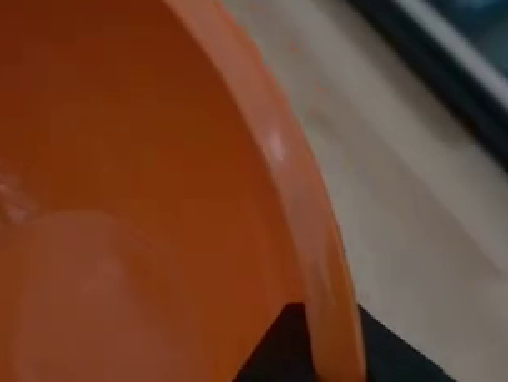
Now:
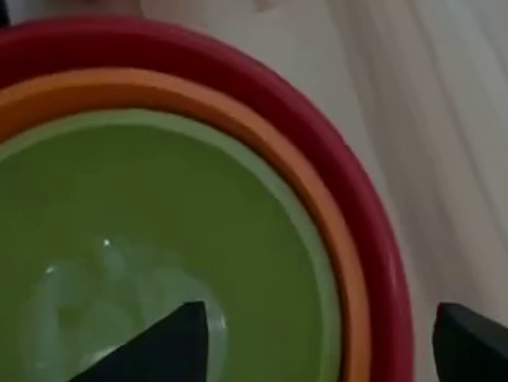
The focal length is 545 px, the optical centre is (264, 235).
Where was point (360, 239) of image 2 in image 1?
moved
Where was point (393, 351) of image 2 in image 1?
moved
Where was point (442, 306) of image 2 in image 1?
on the gripper
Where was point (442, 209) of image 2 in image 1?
out of view
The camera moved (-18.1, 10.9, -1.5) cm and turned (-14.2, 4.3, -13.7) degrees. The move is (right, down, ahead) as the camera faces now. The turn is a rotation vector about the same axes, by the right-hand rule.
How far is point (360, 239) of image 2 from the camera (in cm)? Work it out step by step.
Same point in image 1: it moved, so can't triangulate
Depth ≈ 20.1 cm
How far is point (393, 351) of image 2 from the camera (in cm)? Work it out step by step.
Same point in image 1: it moved, so can't triangulate
Depth ≈ 18.6 cm
